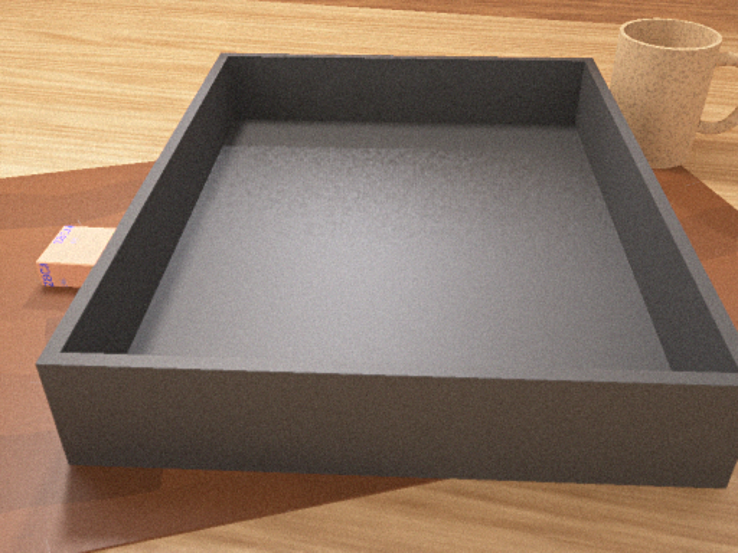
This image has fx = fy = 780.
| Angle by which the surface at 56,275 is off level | 90 degrees |
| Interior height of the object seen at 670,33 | 9 centimetres |
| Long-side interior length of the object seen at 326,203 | 37 centimetres |
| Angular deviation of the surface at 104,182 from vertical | 90 degrees |
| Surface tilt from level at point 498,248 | 0 degrees |
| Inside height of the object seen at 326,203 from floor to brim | 6 centimetres |
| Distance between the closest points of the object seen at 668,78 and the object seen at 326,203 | 1 centimetre |
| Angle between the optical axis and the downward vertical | 55 degrees |
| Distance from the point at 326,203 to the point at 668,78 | 27 centimetres |
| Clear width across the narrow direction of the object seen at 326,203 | 29 centimetres |
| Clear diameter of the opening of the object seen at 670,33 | 7 centimetres |
